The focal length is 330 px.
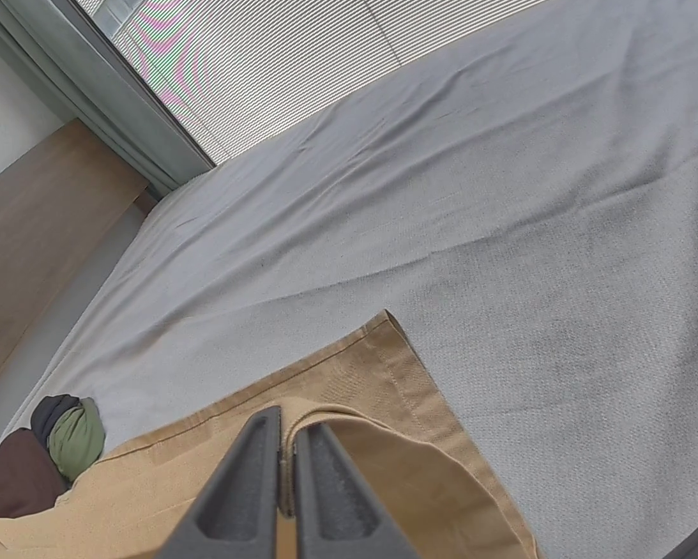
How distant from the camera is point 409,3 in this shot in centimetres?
73.5

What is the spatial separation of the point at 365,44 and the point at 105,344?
1019mm

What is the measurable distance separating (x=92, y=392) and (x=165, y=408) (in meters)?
0.240

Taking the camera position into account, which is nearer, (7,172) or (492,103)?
(492,103)

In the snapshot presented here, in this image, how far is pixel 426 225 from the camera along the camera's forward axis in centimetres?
33.8

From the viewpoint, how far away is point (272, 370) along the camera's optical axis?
1.028 feet

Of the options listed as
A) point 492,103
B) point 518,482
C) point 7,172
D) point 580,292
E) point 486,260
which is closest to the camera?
point 518,482

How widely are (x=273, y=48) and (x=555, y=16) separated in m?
0.755

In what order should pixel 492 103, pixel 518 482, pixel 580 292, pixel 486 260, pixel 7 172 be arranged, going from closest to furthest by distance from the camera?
pixel 518 482 → pixel 580 292 → pixel 486 260 → pixel 492 103 → pixel 7 172

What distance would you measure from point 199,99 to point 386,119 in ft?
2.494

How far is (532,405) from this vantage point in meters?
0.191

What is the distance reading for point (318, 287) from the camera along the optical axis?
361 millimetres

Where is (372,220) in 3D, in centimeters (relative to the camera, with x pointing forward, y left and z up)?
(38.9, -2.9, 6.8)

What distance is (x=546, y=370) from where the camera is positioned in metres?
0.199

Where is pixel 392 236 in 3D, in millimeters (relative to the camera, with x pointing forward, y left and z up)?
(354, -47, 45)

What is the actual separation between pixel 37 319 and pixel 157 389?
0.680 meters

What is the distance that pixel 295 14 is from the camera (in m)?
0.757

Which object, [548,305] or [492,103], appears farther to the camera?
[492,103]

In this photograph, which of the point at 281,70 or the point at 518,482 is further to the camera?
the point at 281,70

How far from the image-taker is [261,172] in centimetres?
72.7

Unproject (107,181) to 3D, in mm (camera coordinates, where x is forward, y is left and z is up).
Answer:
(949, 858, 338)

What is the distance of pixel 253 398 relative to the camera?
29.4cm

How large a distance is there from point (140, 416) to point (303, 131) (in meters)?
0.707
